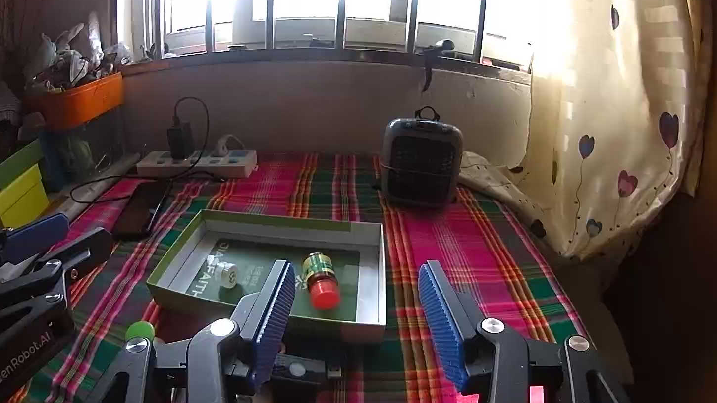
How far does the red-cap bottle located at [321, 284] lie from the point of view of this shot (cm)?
29
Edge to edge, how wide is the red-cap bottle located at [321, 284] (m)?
0.03
